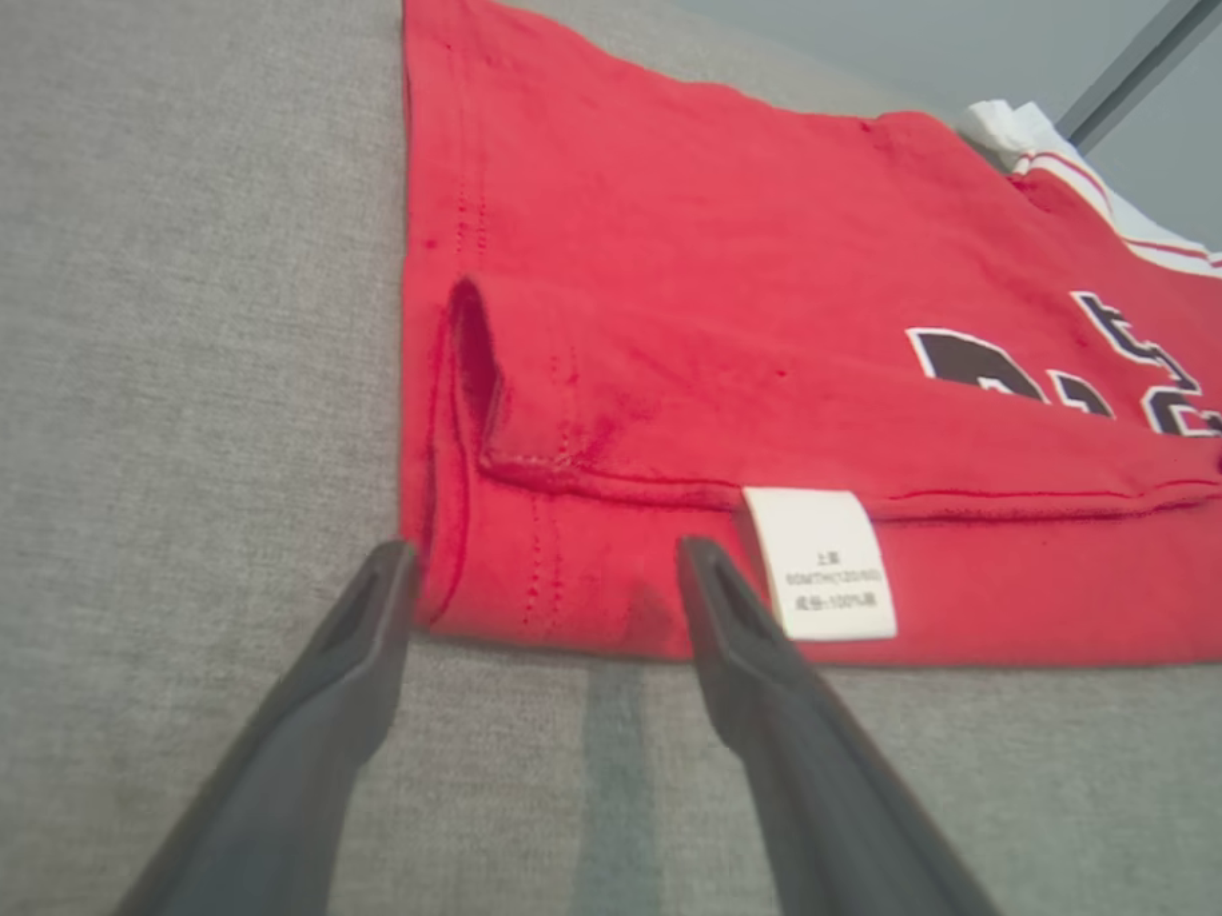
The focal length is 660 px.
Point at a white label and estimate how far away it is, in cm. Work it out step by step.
Location: (819, 564)
Endpoints: (803, 488), (842, 641)
Apparent size = √((842 - 803)² + (641 - 488)²) = 158 px
Physical size ≈ 3.1 cm
Distance = focal length · physical size / apparent size = 660 · 3.1 / 158 = 12.9 cm
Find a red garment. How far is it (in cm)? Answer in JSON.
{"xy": [717, 266], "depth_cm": 17.8}
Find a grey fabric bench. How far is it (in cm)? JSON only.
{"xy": [38, 399], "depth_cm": 11.0}
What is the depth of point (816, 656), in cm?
12.6
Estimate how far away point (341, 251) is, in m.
0.14
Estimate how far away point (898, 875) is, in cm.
5.6
